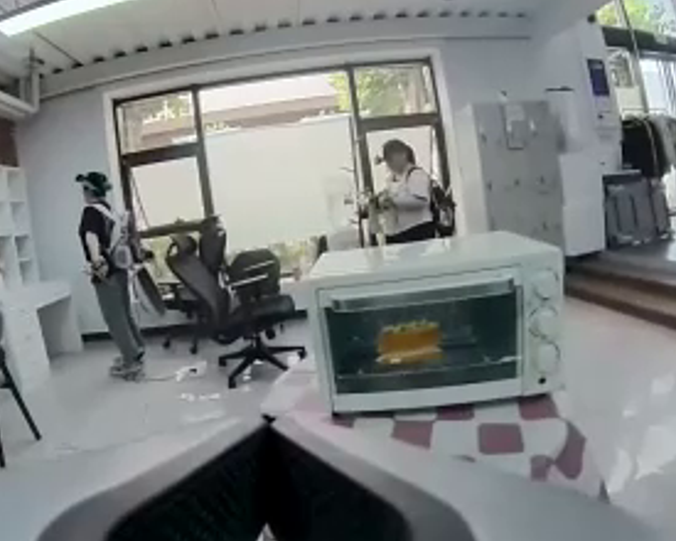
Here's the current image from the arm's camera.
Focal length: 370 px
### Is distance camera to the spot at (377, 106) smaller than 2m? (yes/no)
No

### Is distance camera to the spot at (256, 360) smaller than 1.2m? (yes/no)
No

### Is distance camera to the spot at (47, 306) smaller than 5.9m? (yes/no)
Yes

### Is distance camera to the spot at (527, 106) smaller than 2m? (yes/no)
No

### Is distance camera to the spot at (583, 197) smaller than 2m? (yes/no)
No

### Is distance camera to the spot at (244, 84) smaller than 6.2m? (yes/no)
Yes

